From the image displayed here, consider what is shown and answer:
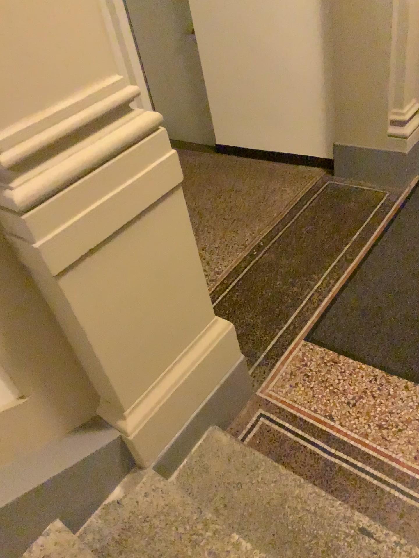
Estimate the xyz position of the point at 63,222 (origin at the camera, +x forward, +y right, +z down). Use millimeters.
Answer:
(1187, -371, -130)

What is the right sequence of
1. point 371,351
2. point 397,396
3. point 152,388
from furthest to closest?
point 371,351
point 397,396
point 152,388

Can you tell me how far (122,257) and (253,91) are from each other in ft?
9.01

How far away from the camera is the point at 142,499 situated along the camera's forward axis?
163 cm

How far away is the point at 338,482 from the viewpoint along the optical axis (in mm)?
1785

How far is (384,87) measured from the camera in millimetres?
2953

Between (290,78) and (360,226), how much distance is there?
1.25 metres

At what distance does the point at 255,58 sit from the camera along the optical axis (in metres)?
3.49

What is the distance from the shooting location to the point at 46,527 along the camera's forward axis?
142 cm

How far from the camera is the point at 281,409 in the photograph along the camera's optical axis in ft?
6.89

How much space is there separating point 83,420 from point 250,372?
89cm

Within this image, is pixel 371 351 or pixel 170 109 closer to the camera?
pixel 371 351

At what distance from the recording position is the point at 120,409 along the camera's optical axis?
5.25 ft

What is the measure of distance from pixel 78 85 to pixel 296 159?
289cm

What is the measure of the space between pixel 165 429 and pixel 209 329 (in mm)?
413

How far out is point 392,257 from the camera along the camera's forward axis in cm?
269

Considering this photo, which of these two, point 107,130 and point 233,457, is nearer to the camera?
point 107,130

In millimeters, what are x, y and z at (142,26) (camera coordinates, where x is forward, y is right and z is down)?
(4121, -591, -2195)

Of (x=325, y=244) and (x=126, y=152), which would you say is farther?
(x=325, y=244)

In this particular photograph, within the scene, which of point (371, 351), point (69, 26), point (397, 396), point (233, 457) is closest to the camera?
point (69, 26)

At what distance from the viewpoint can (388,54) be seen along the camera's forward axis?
2826 millimetres

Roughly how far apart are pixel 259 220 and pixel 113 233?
209 cm

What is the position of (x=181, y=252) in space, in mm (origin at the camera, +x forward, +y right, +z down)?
(1596, -94, -70)
